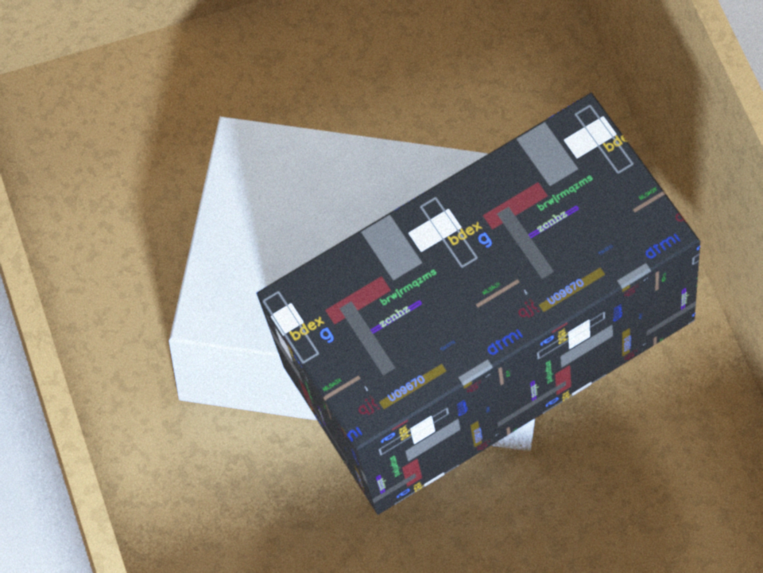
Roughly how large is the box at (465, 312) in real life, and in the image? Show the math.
Actual span ≈ 14.2 cm
Opposite edges: (309, 408), (663, 191)
Apparent span = sqrt((663 - 309)^2 + (408 - 191)^2) = 415 px
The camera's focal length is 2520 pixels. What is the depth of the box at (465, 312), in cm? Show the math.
Depth = focal length * actual span / apparent span = 2520 * 14.2 / 415 = 86.2 cm
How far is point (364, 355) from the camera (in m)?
0.804
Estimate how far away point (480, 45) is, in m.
0.998
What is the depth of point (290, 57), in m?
0.996
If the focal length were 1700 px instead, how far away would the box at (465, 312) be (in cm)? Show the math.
Depth = focal length * actual span / apparent span = 1700 * 14.2 / 415 = 58.2 cm
